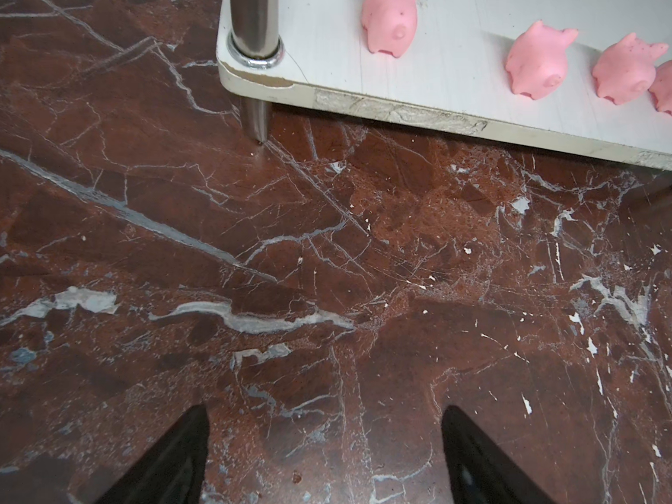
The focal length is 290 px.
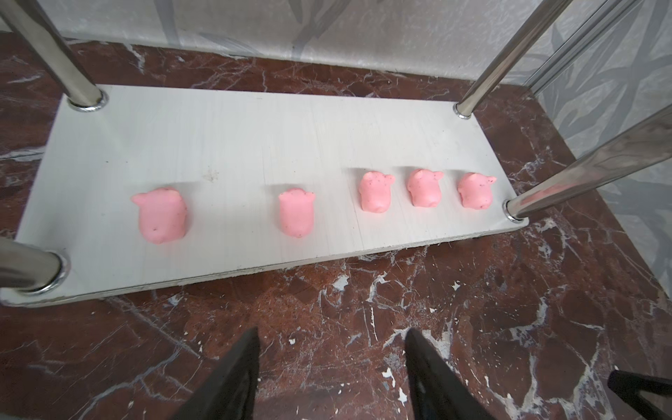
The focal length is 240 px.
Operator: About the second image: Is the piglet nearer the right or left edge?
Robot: left
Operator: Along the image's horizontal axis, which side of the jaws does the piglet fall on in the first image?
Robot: right
